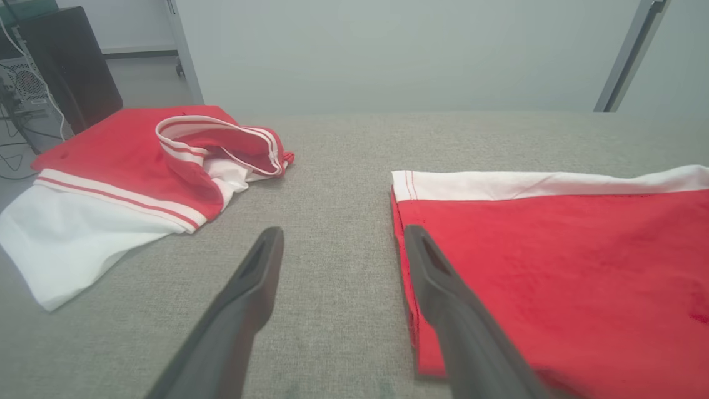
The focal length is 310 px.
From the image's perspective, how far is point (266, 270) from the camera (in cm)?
8.5

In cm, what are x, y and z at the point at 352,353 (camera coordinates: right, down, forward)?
(-0.2, 8.7, 17.6)

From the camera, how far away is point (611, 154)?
0.326 m

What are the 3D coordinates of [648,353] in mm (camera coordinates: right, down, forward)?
(162, 85, 167)

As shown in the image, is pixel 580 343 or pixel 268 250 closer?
pixel 268 250

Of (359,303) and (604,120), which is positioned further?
(604,120)

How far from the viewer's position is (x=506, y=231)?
231mm

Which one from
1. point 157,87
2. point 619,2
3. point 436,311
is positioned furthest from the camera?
point 157,87

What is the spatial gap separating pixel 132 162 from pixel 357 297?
235 millimetres

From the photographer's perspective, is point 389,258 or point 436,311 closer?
point 436,311

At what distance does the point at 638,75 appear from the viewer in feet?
2.255

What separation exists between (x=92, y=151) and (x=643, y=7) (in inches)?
38.12

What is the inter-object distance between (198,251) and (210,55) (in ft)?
1.917

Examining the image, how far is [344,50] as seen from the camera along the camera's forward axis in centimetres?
64.6

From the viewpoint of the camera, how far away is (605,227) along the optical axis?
0.735 ft

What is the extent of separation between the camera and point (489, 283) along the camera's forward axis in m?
0.201

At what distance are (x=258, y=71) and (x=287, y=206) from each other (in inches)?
20.75

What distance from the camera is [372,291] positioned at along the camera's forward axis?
7.98 inches

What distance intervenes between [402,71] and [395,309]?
1.975ft

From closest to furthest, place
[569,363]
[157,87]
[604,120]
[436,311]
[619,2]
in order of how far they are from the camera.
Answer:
[436,311], [569,363], [604,120], [619,2], [157,87]

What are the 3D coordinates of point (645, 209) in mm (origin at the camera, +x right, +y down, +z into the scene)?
(219, 7, 229)

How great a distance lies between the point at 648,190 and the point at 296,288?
286 mm

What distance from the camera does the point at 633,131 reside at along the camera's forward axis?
0.382 meters
